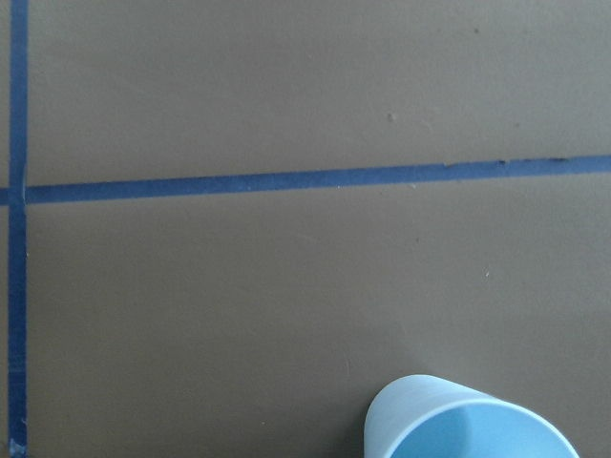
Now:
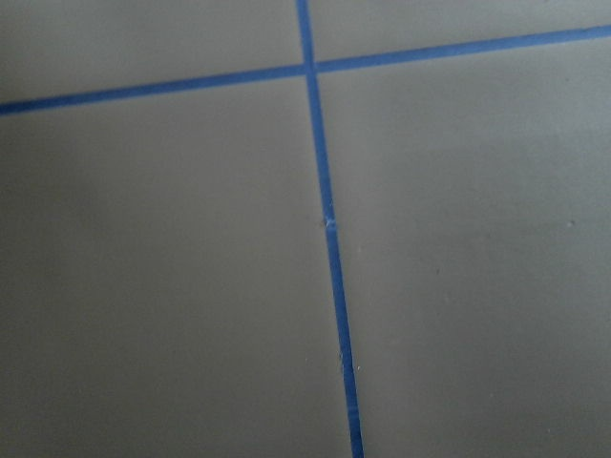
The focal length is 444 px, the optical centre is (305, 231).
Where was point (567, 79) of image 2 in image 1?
[408, 237]
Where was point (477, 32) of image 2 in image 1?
[271, 160]
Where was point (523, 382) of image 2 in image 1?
out of view
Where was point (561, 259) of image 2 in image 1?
out of view
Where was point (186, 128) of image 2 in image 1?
out of view
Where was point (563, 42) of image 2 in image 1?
[403, 181]
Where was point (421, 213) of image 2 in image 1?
[167, 443]
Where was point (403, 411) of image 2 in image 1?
out of view
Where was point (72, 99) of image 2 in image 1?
out of view
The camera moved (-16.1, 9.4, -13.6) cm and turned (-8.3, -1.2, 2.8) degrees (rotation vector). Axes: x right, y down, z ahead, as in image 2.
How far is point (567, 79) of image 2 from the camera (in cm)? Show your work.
Same point in image 1: (408, 237)
Lens distortion: small
Corrected for the turn = (408, 237) rotated by (8.3, 1.2, -2.8) degrees = (417, 167)
Shift in x = 417 - 567 = -150 px
Pixels from centre = 417 - 305 = 112 px
Depth = (focal length · move right - pixels from centre · move ahead) / shift = (444 · (-16.1) - 112 · (-13.6)) / (-150) = (-7148.4 - (-1523.2)) / (-150) = -5625.2 / (-150) = 37.5 cm
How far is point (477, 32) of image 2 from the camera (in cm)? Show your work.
Same point in image 1: (271, 160)
Lens distortion: small
Corrected for the turn = (271, 160) rotated by (8.3, 1.2, -2.8) degrees = (274, 94)
Shift in x = 274 - 477 = -203 px
Pixels from centre = 274 - 305 = -31 px
Depth = (focal length · move right - pixels from centre · move ahead) / shift = (444 · (-16.1) - (-31) · (-13.6)) / (-203) = (-7148.4 - 421.6) / (-203) = -7570 / (-203) = 37.3 cm
